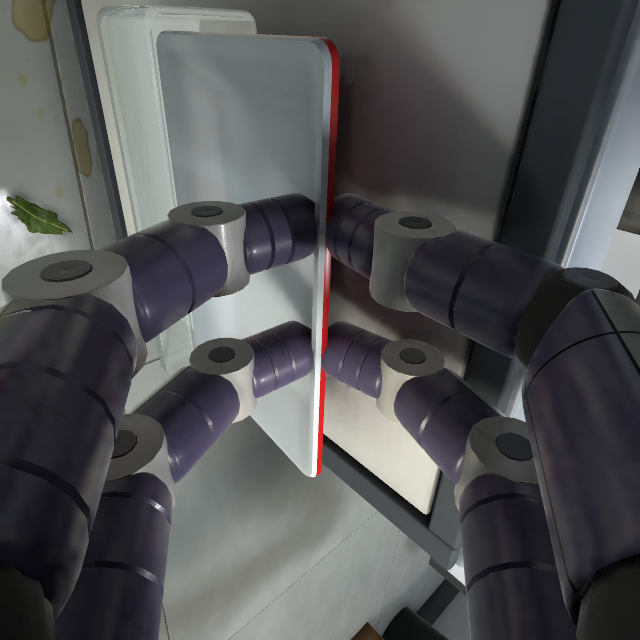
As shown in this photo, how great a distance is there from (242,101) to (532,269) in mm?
162

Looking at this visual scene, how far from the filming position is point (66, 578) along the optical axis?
0.210ft

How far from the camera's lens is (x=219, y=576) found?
926 mm

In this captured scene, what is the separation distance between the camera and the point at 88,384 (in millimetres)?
85

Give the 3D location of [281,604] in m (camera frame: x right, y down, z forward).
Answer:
(-0.098, 0.727, 1.184)

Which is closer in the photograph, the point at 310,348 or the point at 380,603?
the point at 310,348

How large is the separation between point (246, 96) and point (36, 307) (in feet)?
0.511

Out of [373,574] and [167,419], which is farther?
[373,574]

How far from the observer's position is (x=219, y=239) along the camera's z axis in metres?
0.148

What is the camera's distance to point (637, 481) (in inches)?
2.49

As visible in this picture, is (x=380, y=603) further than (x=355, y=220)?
Yes

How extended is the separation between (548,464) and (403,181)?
140 millimetres

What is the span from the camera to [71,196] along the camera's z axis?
1.499 feet

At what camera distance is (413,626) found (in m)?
2.016

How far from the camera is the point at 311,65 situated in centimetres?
15.0

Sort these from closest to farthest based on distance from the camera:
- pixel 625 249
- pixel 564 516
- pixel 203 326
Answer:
pixel 564 516 < pixel 203 326 < pixel 625 249

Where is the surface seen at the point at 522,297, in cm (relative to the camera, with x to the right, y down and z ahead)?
(5.1, -0.6, 11.7)

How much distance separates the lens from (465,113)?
0.537ft

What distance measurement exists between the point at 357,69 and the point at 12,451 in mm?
184

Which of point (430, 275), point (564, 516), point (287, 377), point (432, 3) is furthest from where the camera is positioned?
point (287, 377)

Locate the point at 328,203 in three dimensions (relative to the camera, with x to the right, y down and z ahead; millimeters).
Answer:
(3, -42, 167)

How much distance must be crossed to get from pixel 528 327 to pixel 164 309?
0.095 metres

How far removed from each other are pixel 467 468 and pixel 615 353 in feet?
0.248
